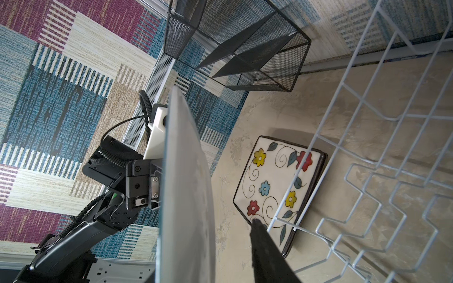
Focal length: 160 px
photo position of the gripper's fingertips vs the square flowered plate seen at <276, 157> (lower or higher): lower
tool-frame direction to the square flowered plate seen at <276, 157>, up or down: down
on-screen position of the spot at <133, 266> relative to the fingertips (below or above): below
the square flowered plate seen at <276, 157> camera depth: 419 mm
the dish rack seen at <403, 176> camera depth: 240 mm
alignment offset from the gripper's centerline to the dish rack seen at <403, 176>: 270 mm to the right, 65 mm down
